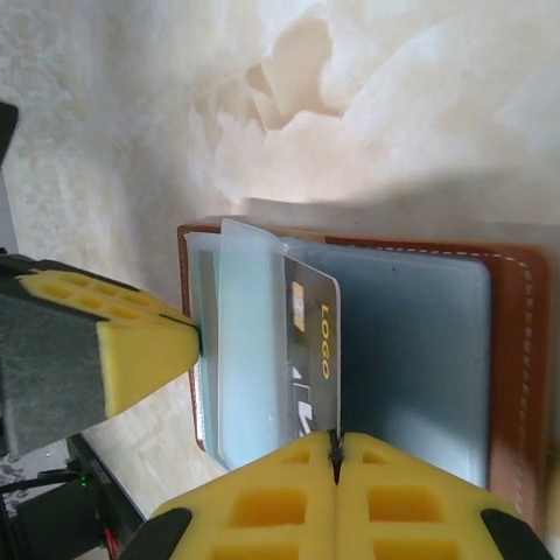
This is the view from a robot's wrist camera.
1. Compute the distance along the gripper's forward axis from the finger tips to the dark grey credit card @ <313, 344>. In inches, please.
1.4 inches
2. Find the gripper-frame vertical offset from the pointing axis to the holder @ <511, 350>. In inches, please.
Up 0.8 inches
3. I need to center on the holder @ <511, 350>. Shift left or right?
Right
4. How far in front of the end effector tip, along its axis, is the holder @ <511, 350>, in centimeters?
0.8 centimeters
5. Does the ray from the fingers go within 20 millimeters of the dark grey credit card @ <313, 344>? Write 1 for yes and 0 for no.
1
